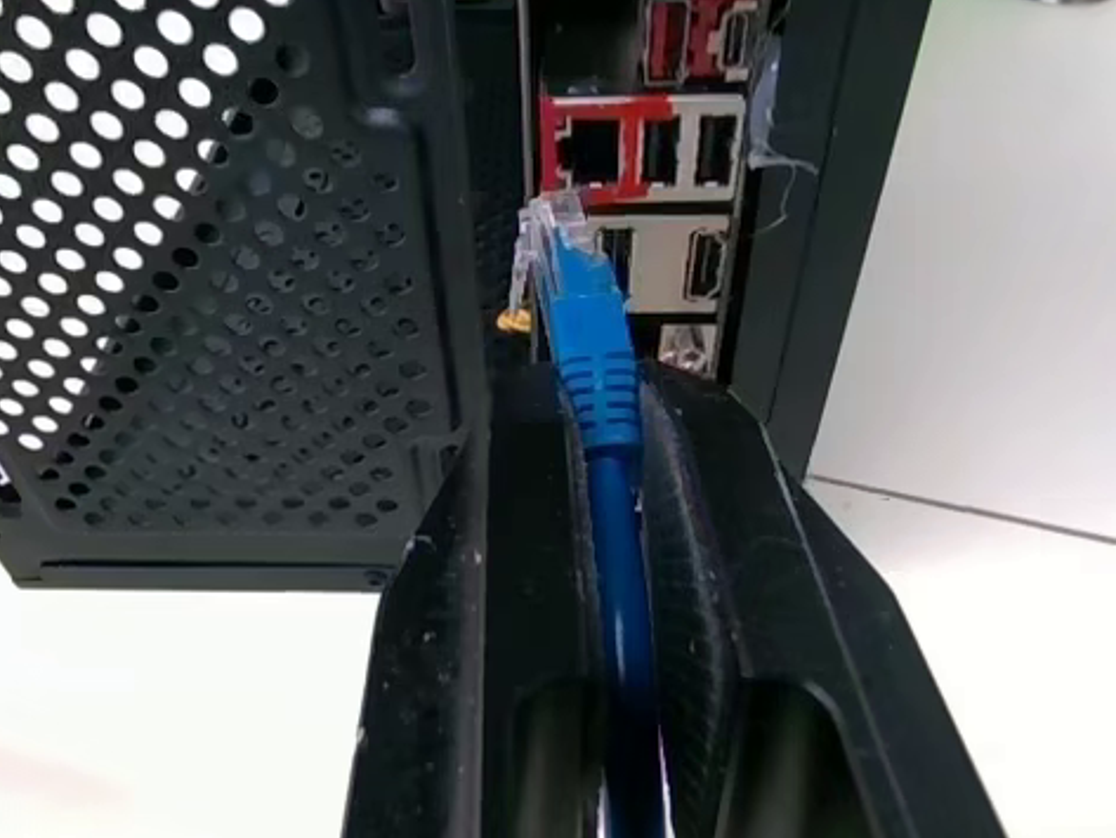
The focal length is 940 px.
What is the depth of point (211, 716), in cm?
20.0
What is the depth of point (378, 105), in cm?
14.0
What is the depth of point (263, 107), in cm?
13.9
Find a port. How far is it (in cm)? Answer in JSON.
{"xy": [718, 131], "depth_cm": 14.3}
